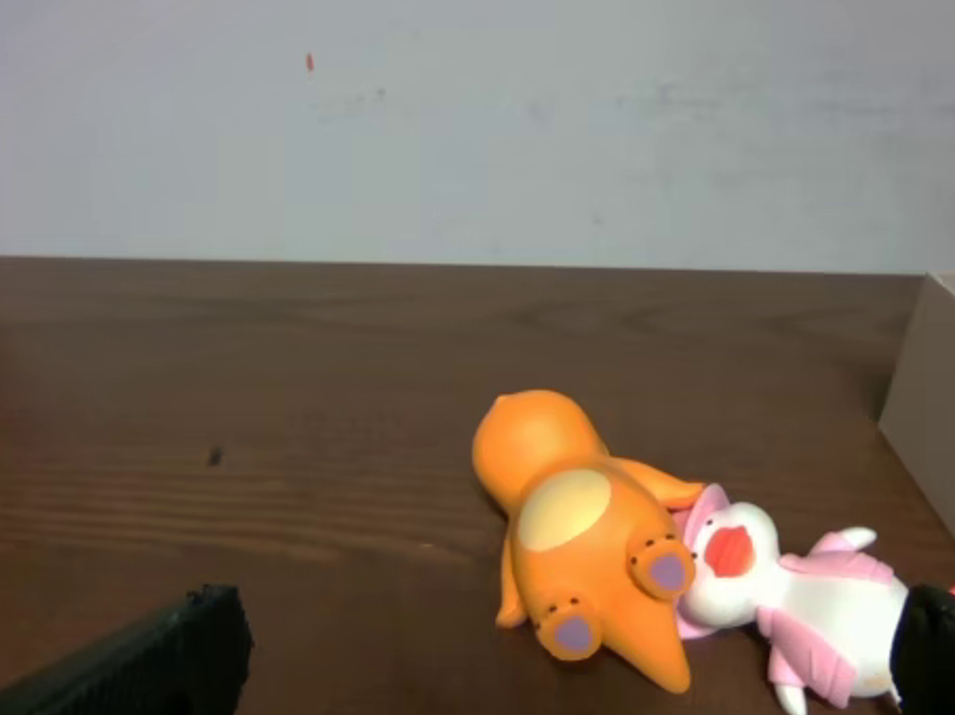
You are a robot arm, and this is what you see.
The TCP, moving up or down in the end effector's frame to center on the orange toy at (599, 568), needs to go 10 cm down.
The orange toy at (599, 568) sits 15 cm from the gripper's fingertips.
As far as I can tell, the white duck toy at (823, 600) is 26 cm from the camera.
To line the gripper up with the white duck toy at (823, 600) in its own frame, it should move 10 cm right and 12 cm down.
